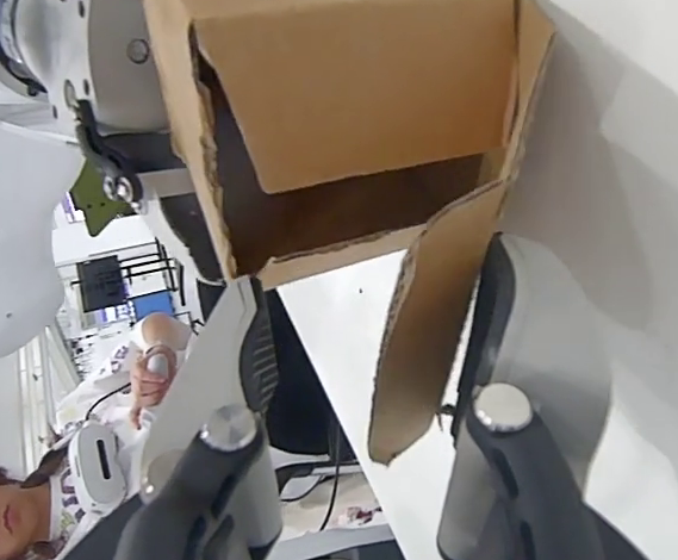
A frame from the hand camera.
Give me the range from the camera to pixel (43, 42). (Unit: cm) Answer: About 21.0 cm
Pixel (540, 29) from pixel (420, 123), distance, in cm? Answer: About 3.5 cm
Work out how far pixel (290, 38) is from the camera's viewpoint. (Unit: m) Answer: About 0.118 m
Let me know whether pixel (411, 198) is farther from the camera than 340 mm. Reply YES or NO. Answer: NO
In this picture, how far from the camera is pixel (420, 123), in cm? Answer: About 13.7 cm
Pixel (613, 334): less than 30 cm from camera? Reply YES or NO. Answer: YES
